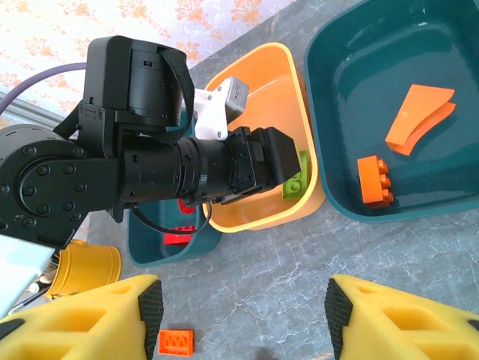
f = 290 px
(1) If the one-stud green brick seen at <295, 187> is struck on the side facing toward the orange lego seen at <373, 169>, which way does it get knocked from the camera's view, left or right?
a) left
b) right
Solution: a
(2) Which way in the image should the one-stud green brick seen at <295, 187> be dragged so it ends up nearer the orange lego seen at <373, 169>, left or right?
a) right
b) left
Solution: a
